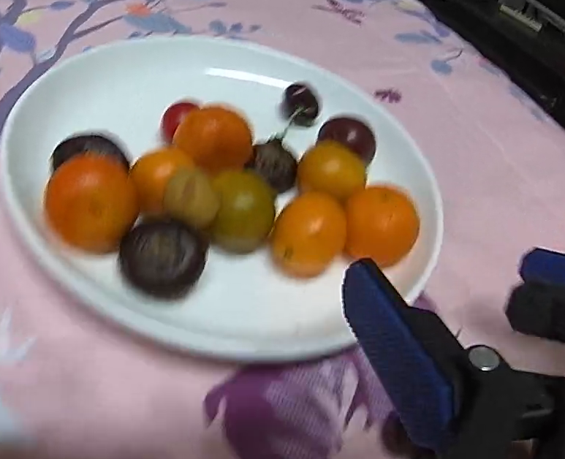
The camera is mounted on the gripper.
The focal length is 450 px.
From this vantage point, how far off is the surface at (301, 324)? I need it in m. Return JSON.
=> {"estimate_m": 0.215}
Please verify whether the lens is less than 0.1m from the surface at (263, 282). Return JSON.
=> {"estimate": false}
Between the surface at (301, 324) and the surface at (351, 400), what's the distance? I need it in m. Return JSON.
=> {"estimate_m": 0.046}
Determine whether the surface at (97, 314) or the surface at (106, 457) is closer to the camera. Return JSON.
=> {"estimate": "surface at (106, 457)"}
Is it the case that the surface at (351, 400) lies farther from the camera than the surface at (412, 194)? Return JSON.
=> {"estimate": false}
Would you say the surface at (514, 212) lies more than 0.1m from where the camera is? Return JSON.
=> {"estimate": true}
